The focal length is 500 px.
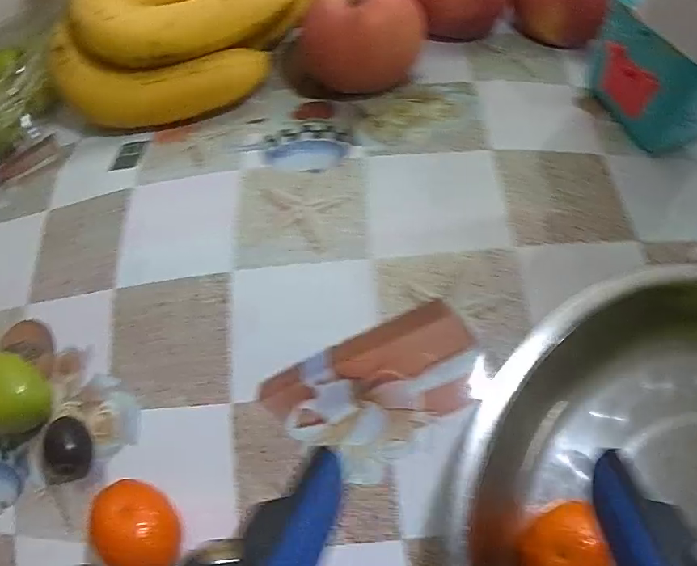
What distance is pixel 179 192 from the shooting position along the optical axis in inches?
10.16

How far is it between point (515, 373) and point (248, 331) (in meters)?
0.116

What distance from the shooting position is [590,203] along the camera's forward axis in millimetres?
231

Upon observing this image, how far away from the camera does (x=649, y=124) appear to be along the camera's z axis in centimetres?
23.2

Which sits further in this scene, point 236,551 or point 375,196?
point 375,196

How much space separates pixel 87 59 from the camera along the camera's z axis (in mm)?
271

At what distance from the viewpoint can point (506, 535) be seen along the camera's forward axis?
0.160 metres

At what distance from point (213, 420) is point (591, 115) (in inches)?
10.42

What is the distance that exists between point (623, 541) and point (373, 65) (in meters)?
0.249

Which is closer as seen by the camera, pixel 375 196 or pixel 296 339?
pixel 296 339

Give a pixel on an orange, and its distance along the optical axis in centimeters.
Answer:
(134, 527), 15.7 centimeters

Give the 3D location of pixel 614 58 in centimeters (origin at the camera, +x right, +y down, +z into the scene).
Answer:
(14.3, -13.3, 23.3)

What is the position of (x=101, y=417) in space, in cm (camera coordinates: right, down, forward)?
(-12.0, 5.9, 20.9)

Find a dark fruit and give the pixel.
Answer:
[67,444]

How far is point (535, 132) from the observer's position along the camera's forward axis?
0.257 metres

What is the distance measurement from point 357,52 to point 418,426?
0.190m

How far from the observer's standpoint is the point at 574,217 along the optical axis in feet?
0.746

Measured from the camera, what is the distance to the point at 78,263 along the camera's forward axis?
0.247m

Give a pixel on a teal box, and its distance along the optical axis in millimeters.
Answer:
(674, 95), 205 millimeters

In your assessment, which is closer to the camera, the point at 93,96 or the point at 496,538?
the point at 496,538
